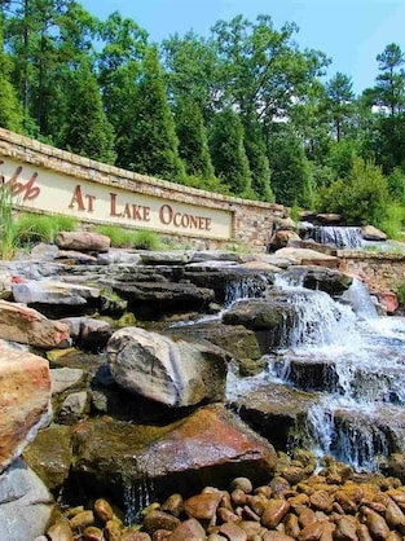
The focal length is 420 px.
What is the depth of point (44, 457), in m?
2.299
